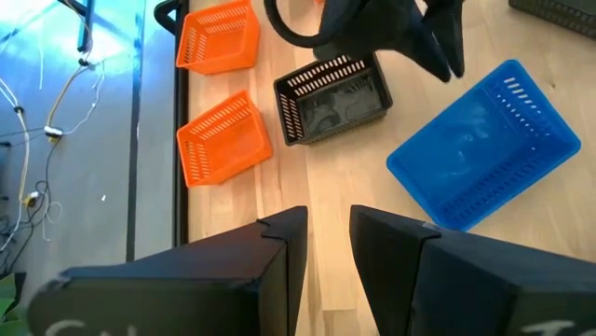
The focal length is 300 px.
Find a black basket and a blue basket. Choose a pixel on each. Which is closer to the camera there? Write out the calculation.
Black basket: at (331, 94), depth ≈ 48.5 cm
Blue basket: at (499, 139), depth ≈ 37.4 cm
Comparison: 37.4 < 48.5
Answer: blue basket
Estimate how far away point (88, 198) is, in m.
2.26
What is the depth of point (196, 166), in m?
0.53
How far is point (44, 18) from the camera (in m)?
3.03
